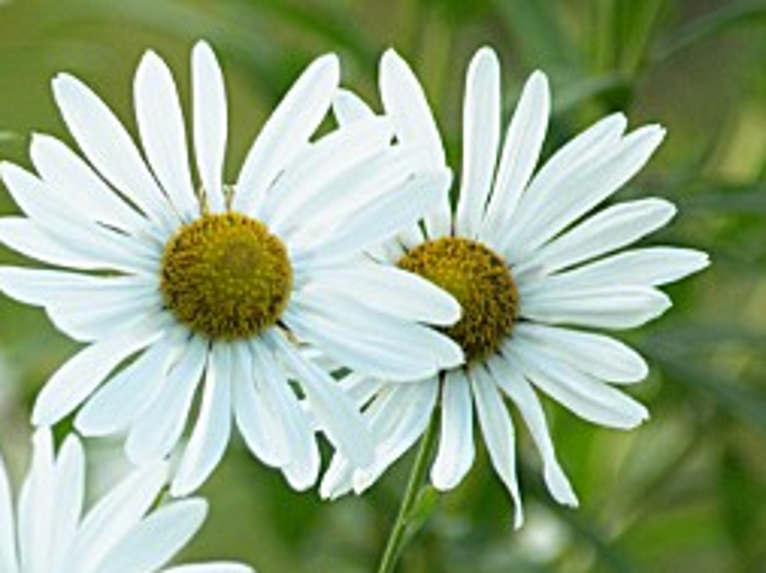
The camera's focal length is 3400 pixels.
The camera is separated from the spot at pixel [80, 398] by 504 mm.
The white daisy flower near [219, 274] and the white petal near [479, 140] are 46 mm apart.
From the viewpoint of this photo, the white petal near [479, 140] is 520 mm away.
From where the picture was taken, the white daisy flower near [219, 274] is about 511 mm away.
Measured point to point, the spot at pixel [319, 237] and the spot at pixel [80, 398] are 42 mm apart.
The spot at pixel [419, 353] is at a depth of 489 mm.
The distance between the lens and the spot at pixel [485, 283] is 512 mm.
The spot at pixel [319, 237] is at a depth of 499 mm.
